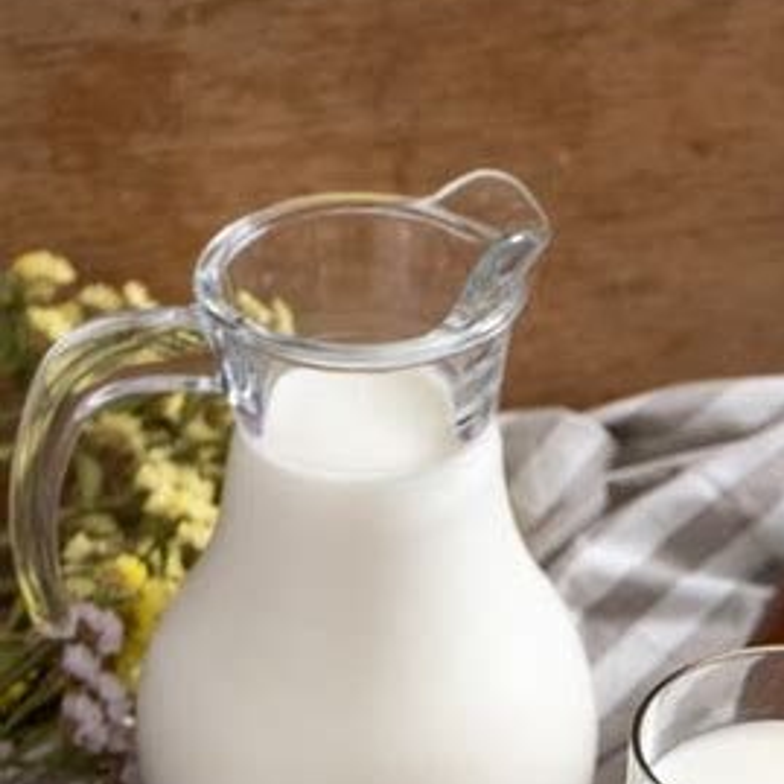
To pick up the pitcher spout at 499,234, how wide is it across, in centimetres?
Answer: The real-world width of the pitcher spout at 499,234 is close to 3.2 centimetres.
